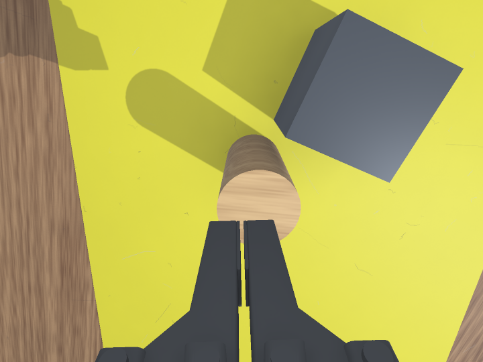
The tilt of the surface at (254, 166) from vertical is 0°.
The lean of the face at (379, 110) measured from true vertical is 90°.
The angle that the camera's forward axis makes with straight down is 20°.
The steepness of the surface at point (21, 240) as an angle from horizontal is 0°.
